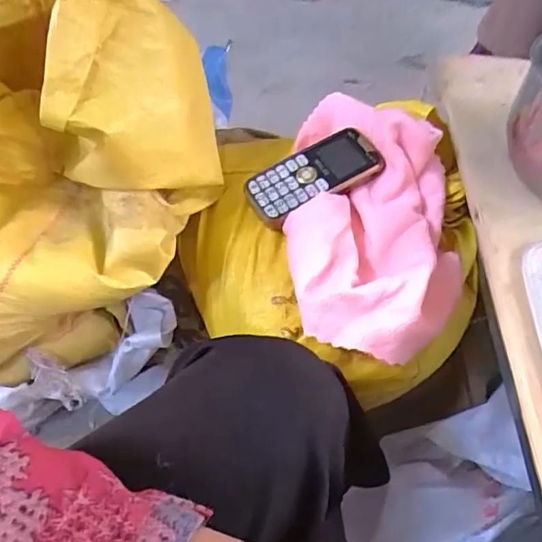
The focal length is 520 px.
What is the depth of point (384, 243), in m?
0.42
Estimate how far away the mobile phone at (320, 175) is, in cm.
48.6
